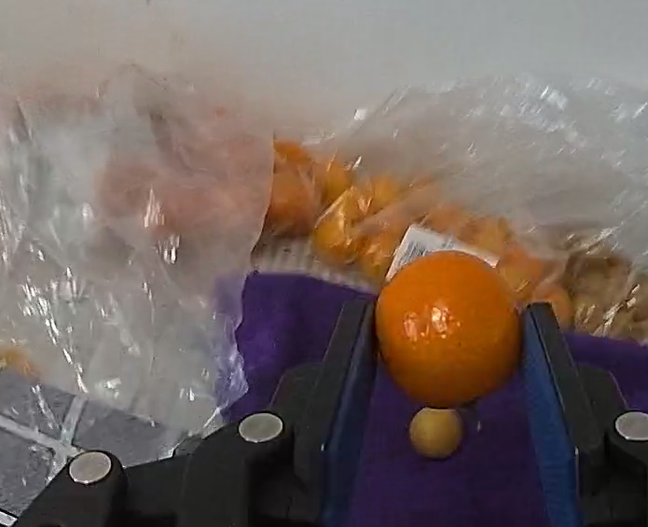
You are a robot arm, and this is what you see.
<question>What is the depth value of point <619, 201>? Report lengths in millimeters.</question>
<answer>about 357mm</answer>
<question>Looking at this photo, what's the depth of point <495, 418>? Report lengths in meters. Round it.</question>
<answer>about 0.28m</answer>
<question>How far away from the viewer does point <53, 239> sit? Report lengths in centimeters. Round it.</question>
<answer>about 25cm</answer>
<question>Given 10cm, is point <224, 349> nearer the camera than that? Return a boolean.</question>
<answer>false</answer>
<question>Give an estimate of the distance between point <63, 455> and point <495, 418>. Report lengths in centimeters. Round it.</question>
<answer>about 21cm</answer>
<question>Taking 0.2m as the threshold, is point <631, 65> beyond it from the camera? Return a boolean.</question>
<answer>true</answer>
